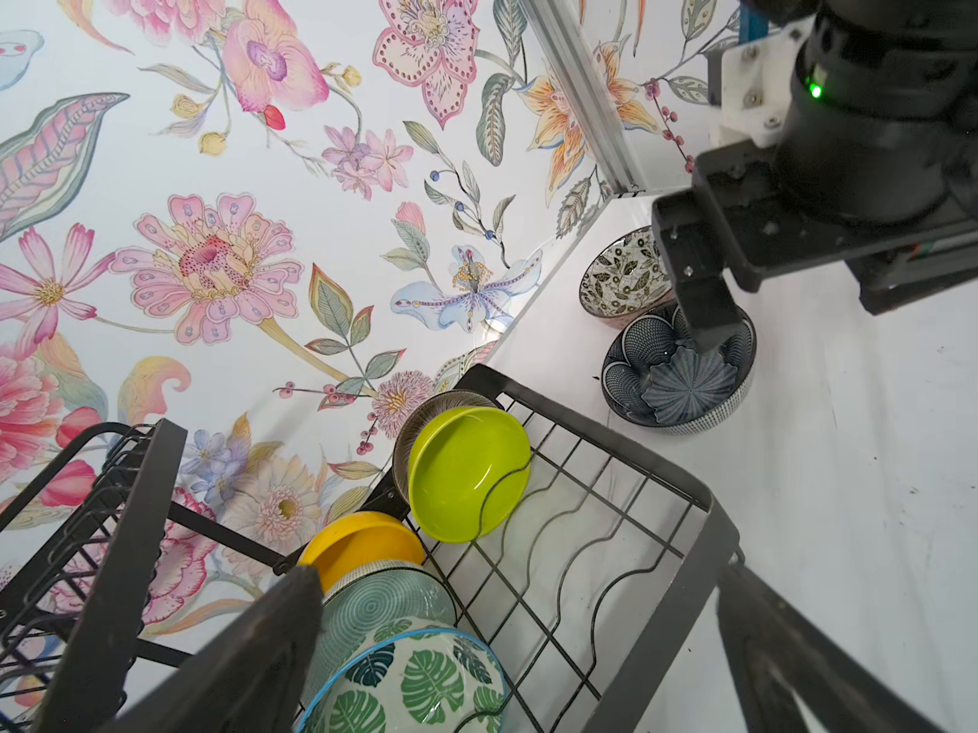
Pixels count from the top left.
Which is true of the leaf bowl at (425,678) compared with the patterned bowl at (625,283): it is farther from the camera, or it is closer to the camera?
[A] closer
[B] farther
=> A
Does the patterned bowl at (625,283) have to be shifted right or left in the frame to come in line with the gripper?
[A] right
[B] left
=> B
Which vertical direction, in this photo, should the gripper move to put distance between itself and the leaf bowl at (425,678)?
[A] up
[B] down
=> A
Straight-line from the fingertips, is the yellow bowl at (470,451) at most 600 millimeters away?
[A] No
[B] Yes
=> B
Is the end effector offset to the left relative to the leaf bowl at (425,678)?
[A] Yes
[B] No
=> B
